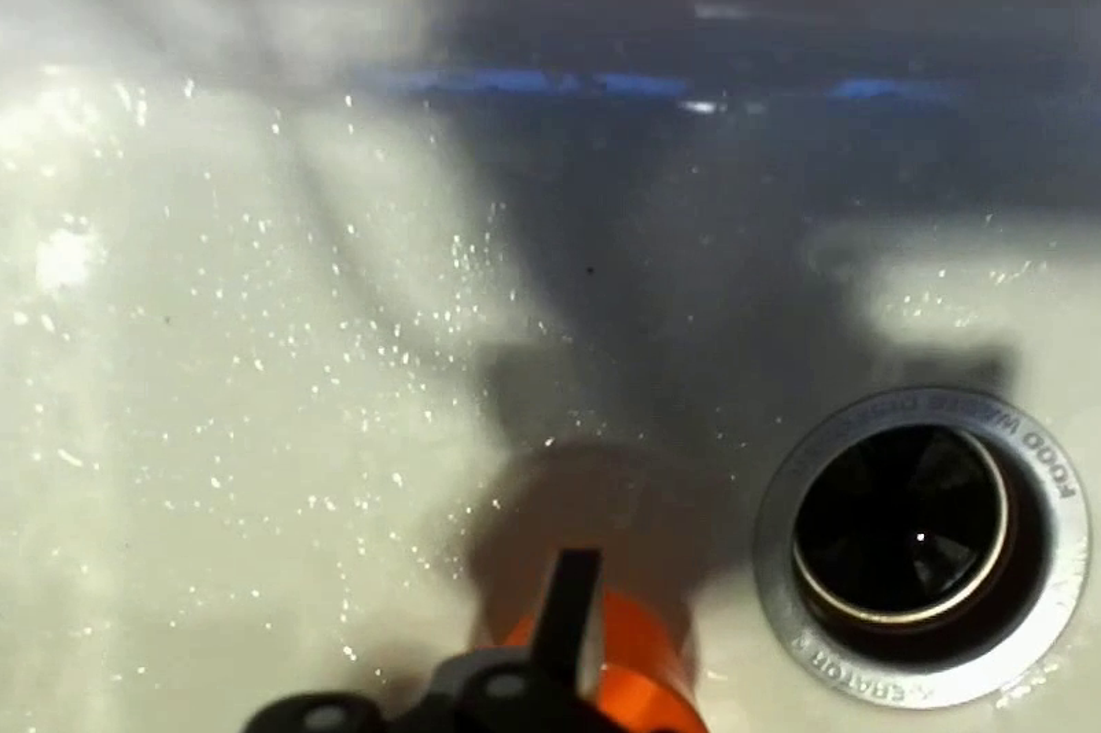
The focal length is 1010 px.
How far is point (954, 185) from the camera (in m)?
0.310
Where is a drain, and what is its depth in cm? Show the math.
Location: (920, 551)
Endpoints: (755, 548), (1087, 548)
Size in the image = 1087 - 755 = 332 px
Actual size ≈ 11.2 cm
Distance = focal length · actual size / size in the image = 1010 · 11.2 / 332 = 34.1 cm
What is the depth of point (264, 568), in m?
0.332
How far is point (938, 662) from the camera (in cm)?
35.5
